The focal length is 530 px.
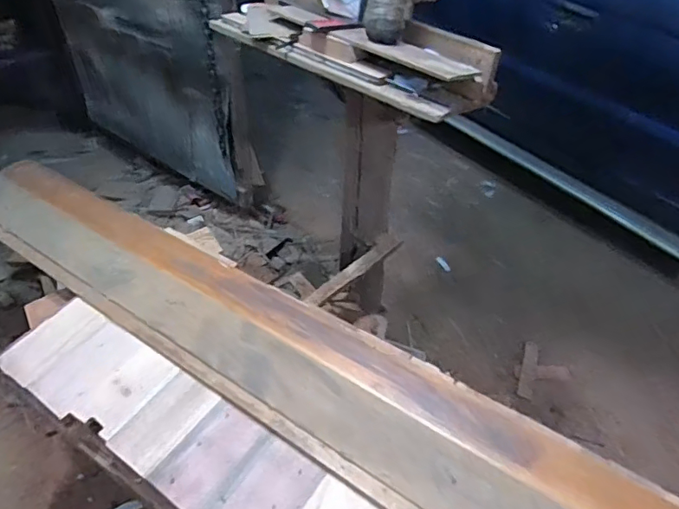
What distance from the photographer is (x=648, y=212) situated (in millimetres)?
2216

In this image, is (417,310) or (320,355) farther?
(417,310)

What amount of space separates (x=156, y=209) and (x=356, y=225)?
44.77 inches

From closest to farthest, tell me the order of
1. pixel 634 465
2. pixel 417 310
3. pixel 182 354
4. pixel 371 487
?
pixel 371 487 → pixel 182 354 → pixel 634 465 → pixel 417 310

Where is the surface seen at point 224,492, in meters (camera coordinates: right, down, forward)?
(-0.178, 0.367, 0.835)

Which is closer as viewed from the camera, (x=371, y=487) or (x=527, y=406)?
(x=371, y=487)

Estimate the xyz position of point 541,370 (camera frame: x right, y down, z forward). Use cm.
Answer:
(72.6, 41.4, 197.2)

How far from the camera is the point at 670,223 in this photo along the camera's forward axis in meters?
2.160

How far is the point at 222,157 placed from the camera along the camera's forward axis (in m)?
2.088

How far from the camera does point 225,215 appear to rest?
2294 millimetres

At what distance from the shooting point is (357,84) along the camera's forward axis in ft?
3.258

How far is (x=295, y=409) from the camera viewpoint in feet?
2.969

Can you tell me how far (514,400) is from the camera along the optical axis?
78.19 inches

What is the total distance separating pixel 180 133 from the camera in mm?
2184

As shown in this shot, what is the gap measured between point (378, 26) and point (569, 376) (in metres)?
1.460

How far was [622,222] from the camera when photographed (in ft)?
7.546

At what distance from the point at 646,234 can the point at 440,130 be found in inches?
41.90

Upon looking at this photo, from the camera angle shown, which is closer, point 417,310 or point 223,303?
point 223,303

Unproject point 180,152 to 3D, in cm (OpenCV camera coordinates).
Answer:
(-68.4, -43.8, 224.1)

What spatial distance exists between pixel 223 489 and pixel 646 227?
6.798ft

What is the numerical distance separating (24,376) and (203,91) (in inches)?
49.41

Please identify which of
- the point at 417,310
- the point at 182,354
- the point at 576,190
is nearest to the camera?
the point at 182,354

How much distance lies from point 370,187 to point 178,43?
0.959 meters
